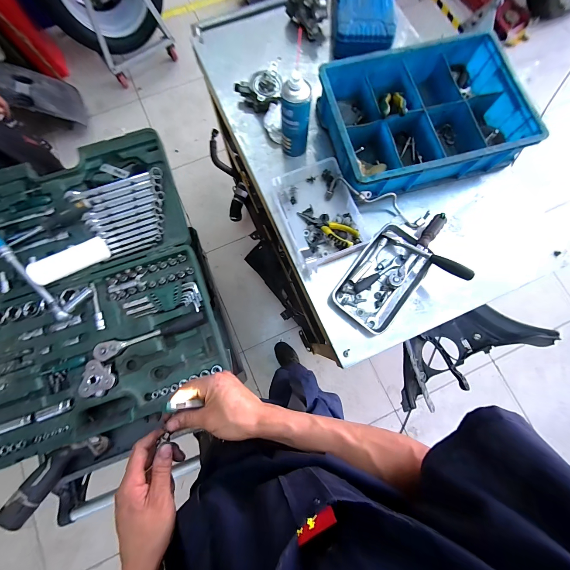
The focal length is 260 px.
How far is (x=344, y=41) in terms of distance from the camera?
0.669 m

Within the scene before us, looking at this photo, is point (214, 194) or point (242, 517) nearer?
point (242, 517)

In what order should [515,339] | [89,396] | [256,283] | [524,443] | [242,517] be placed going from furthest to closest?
[256,283]
[515,339]
[89,396]
[242,517]
[524,443]

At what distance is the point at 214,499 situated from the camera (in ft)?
0.981

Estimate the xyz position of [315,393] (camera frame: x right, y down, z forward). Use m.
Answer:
(0.053, 0.190, 0.457)

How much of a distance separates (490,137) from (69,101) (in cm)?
199.0

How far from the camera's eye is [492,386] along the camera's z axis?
1375 mm

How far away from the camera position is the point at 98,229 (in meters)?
0.615

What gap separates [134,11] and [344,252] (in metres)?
1.931

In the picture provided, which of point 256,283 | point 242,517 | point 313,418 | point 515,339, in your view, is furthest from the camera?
point 256,283

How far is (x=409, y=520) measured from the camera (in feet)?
0.644

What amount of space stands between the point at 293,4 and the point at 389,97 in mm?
383

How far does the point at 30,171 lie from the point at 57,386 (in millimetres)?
511

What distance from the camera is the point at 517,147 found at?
0.558 meters

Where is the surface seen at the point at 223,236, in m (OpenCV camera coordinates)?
(-0.341, -0.267, 1.444)

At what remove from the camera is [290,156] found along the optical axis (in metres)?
0.649

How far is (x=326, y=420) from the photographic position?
14.04 inches

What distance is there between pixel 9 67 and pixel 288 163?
1.580 metres

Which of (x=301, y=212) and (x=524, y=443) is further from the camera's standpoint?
(x=301, y=212)

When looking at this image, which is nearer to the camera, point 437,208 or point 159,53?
point 437,208

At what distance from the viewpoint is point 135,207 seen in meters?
0.632

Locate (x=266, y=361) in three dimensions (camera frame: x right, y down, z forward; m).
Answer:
(-0.099, 0.396, 1.357)

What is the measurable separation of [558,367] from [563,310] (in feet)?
1.067
